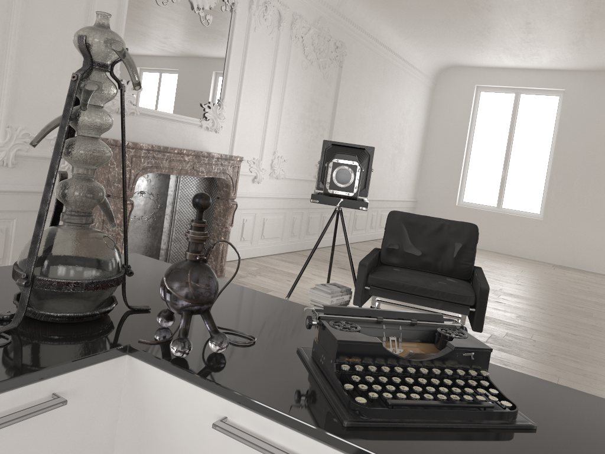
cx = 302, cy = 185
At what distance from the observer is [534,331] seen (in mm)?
4985

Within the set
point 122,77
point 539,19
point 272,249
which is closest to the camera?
point 122,77

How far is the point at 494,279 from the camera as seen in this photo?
7.51 meters

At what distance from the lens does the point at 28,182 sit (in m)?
3.89

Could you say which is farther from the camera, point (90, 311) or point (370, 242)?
point (370, 242)

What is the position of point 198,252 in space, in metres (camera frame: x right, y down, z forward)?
(-0.21, 0.14, 1.06)

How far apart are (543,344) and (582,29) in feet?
17.3

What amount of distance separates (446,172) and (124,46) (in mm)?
10960

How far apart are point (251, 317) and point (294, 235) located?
6.03 meters

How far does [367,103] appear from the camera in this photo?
28.9 feet

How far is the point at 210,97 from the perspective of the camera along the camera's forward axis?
5.44 metres

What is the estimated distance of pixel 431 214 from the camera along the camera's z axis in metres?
11.6

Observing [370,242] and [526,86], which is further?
[526,86]

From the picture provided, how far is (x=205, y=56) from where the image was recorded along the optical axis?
17.4 ft

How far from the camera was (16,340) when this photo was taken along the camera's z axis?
3.15ft

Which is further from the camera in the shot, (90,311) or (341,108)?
(341,108)

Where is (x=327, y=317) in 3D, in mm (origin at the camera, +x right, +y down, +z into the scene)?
(50, 270, 1067)

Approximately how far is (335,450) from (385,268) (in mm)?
3576

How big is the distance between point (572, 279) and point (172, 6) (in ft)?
24.7

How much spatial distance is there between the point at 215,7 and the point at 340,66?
2.82 meters

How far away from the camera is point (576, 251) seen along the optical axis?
33.3 ft

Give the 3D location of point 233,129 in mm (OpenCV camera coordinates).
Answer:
(-769, -619, 5835)

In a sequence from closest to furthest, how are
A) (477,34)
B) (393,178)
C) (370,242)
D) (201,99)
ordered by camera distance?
1. (201,99)
2. (477,34)
3. (370,242)
4. (393,178)
